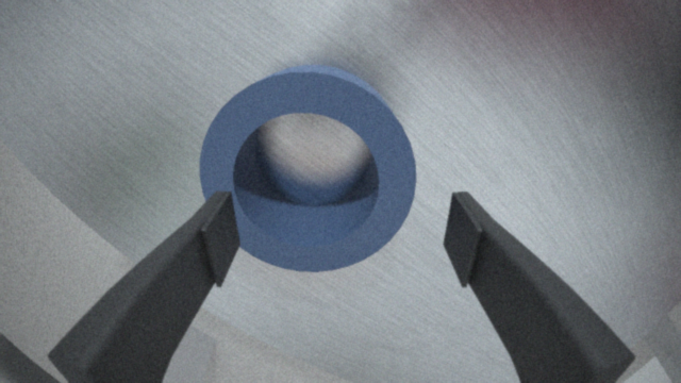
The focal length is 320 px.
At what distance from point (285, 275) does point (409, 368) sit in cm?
19.1

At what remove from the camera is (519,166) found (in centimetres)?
20.6

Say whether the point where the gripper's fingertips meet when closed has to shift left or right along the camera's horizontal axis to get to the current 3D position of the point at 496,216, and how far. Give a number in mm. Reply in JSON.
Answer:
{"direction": "right", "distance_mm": 120}

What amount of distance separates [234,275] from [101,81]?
0.619 feet

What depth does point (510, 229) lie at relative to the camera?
9.09 inches

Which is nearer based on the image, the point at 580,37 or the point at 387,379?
the point at 580,37

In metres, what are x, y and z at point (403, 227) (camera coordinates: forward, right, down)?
(0.229, 0.046, 0.026)

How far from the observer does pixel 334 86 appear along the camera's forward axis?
139mm

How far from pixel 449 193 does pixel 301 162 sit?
10.5 centimetres

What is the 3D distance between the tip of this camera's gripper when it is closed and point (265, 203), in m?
0.092

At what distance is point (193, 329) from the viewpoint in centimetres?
146.2

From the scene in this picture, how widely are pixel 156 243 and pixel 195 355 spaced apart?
1.481 m

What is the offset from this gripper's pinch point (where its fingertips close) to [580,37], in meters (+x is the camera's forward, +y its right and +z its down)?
(0.044, 0.168, -0.119)

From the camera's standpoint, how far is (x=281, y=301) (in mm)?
265

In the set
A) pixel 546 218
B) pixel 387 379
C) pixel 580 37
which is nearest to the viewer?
pixel 580 37

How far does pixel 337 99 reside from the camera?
0.142 meters

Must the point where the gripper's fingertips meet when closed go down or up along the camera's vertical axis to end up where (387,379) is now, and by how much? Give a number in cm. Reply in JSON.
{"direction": "down", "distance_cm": 20.9}

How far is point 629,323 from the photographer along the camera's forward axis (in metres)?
0.315

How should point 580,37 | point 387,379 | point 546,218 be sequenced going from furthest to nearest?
point 387,379, point 546,218, point 580,37

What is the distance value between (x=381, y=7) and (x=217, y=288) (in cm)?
25.4

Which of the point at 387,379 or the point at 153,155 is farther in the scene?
the point at 387,379

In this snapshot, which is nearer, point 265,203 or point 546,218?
point 265,203

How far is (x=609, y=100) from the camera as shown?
179 millimetres

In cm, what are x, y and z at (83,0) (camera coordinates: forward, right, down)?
(14.8, -18.7, -13.9)

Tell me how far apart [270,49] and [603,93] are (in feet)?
0.798

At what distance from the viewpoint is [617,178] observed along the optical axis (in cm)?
20.9

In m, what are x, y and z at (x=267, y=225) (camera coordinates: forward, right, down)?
(0.182, -0.043, 0.020)
